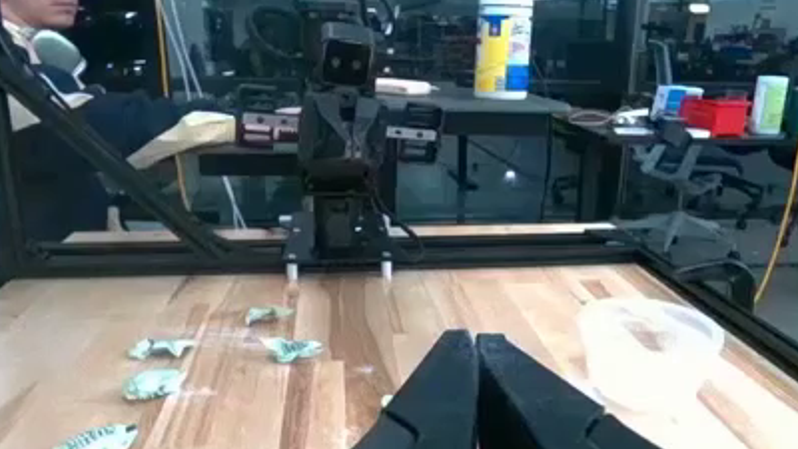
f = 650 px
Q: Where does the green-and-white Stevia packet @ (96,446) sit laterally compared with the fingertips?
(A) right by 22 cm
(B) left by 22 cm
A: B
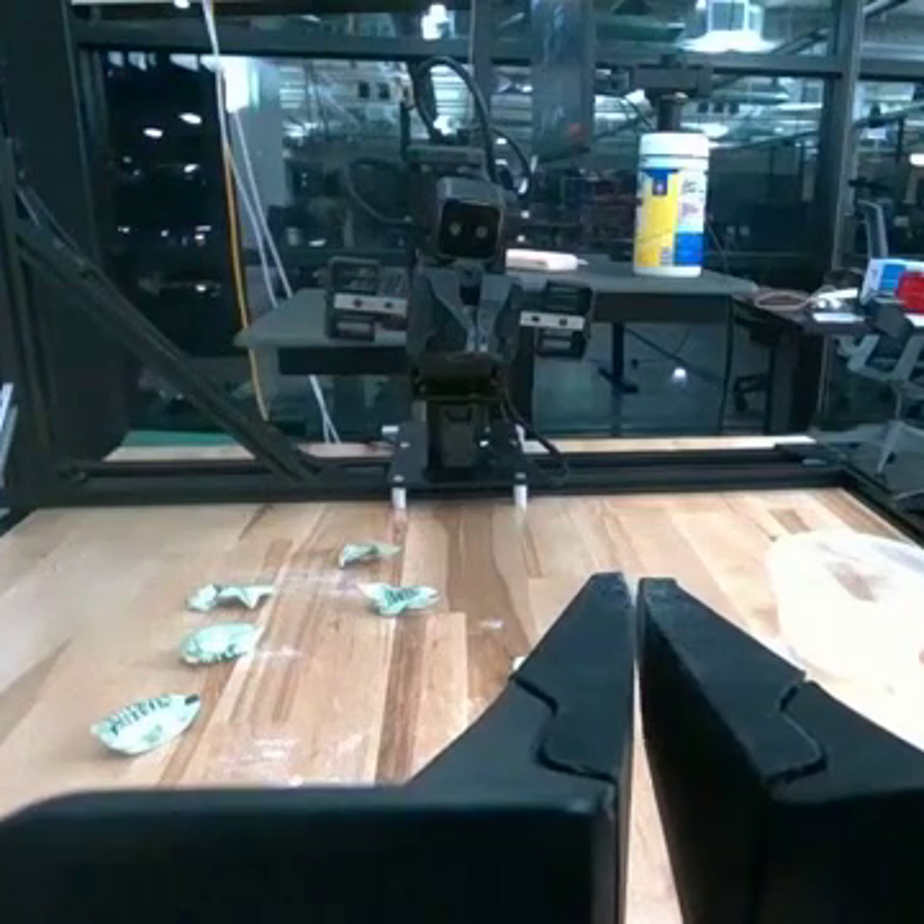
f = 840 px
Q: Where does the green-and-white Stevia packet @ (147,722) sit laterally compared with the fingertips?
(A) right by 22 cm
(B) left by 22 cm
A: B
